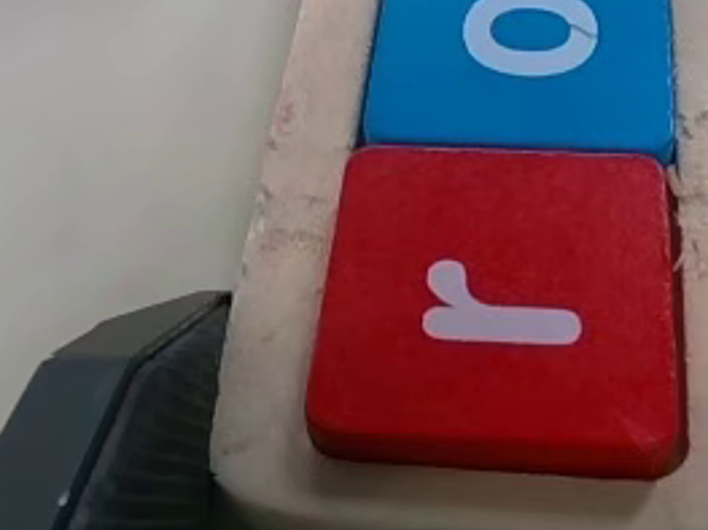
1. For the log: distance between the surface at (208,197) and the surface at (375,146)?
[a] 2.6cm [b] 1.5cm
[a]
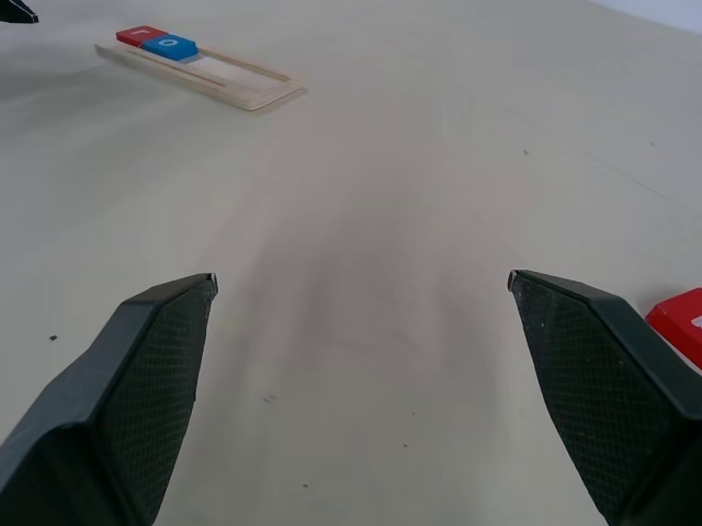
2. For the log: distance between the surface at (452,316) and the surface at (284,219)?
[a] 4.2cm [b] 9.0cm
[b]
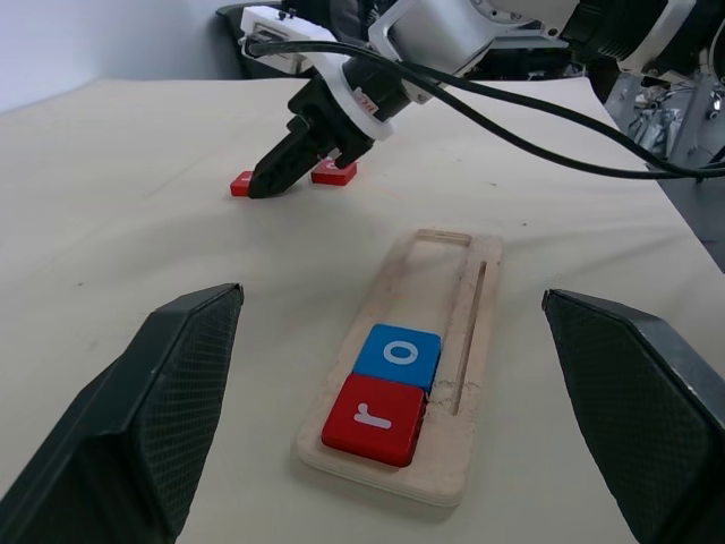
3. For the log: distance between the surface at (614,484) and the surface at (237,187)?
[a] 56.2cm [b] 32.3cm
[b]
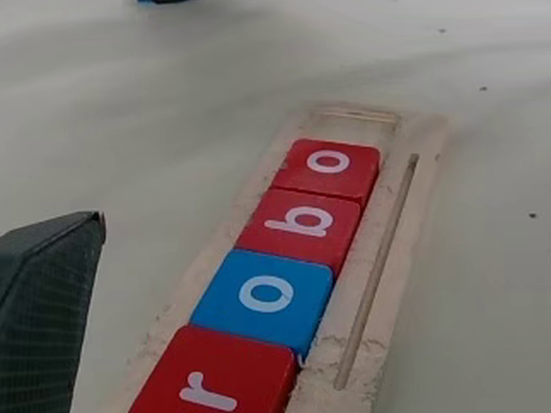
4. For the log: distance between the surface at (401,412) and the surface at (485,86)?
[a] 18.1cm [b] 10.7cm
[a]
